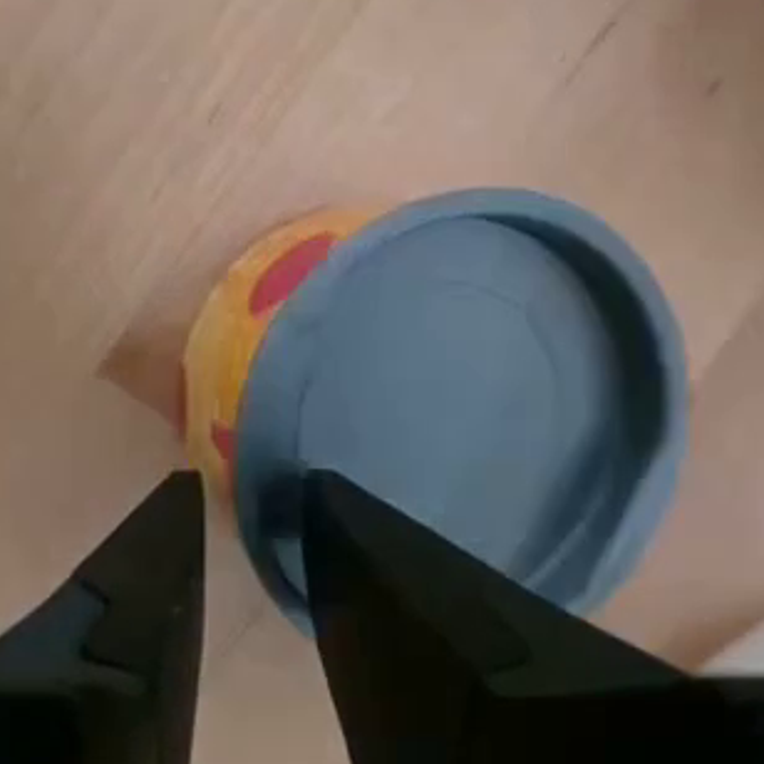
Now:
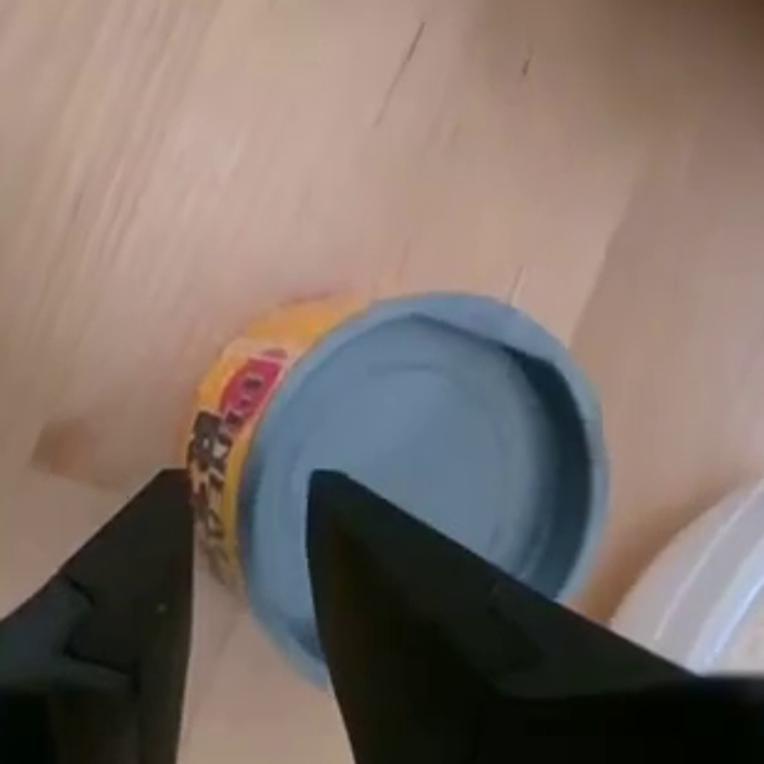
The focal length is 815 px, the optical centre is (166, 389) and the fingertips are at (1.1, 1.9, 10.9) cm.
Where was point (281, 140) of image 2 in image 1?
[444, 95]
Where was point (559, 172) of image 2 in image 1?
[722, 208]
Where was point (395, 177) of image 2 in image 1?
[552, 166]
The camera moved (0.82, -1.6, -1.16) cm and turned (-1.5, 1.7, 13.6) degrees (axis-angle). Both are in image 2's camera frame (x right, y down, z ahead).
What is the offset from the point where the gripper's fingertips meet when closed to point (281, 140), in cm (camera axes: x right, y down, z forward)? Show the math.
In image 1: (444, 95)
Lens distortion: small
With the camera's turn undone = (444, 95) rotated by (1.5, -1.7, -13.6) degrees = (341, 19)
Shift in y = 19 − 140 = -121 px
Pixels from centre = 19 − 389 = -370 px
Depth = (focal length × move down − pixels from centre × move ahead) ÷ shift = (815 × (-1.6) − (-370) × (-1.16)) ÷ (-121) = (-1304 − 429.2) ÷ (-121) = -1733.2 ÷ (-121) = 14.3 cm
Right of the camera = (x − centre x) × depth ÷ focal length = (281 − 166) × 14.3 ÷ 815 = 2.0 cm
Down from the camera = (y − centre y) × depth ÷ focal length = (140 − 389) × 14.3 ÷ 815 = -4.4 cm
From the fingertips = (right, down, depth) − fingertips = (2.0, -4.4, 14.3) − (1.1, 1.9, 10.9) = (0.9, -6.3, 3.4) cm
Would closing now pinch that exact spot? no
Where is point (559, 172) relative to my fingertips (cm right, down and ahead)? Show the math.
In image 1: (722, 208)
Lens distortion: small
With the camera's turn undone = (722, 208) rotated by (1.5, -1.7, -13.6) degrees = (632, 67)
Shift in y = 67 − 172 = -105 px
Pixels from centre = 67 − 389 = -322 px
Depth = (focal length × move down − pixels from centre × move ahead) ÷ shift = (815 × (-1.6) − (-322) × (-1.16)) ÷ (-105) = (-1304 − 373.52) ÷ (-105) = -1677.52 ÷ (-105) = 16.0 cm
Right of the camera = (x − centre x) × depth ÷ focal length = (559 − 166) × 16.0 ÷ 815 = 7.7 cm
Down from the camera = (y − centre y) × depth ÷ focal length = (172 − 389) × 16.0 ÷ 815 = -4.3 cm
From the fingertips = (right, down, depth) − fingertips = (7.7, -4.3, 16.0) − (1.1, 1.9, 10.9) = (6.6, -6.2, 5.1) cm
Would closing now pinch that exact spot? no
